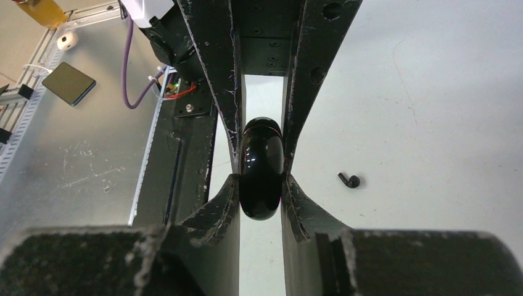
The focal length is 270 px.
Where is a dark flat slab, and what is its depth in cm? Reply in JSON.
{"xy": [69, 83], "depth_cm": 60.8}
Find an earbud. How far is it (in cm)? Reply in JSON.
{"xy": [350, 180], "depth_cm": 35.4}
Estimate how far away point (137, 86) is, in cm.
55.6
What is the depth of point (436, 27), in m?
0.433
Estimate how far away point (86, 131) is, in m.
0.536
